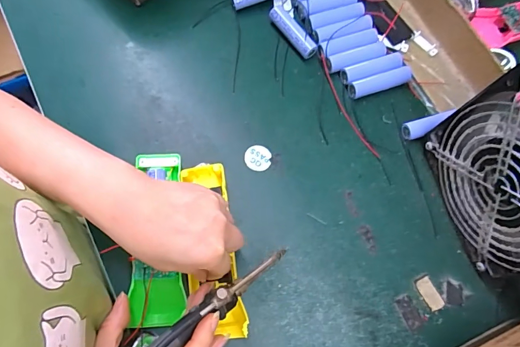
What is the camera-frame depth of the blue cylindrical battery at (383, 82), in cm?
39.3
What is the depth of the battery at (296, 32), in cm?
40.4
